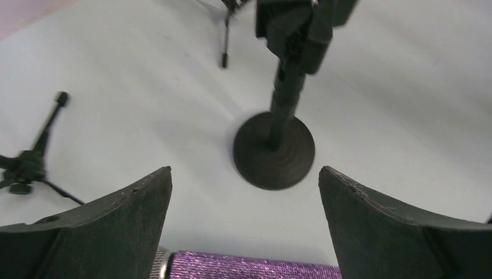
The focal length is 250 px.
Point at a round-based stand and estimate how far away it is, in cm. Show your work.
Pixel: (274, 170)
Opposite edges: (233, 143), (313, 160)
Size in pixels = √((313 − 233)² + (160 − 143)²) = 82 px
Physical size ≈ 10.7 cm
Depth = focal length × physical size ÷ size in pixels = 250 × 10.7 ÷ 82 = 32.6 cm
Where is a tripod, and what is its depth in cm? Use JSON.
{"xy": [24, 168], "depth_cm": 29.2}
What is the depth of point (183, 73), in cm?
39.2
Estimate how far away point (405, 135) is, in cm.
34.7
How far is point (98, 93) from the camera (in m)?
0.380
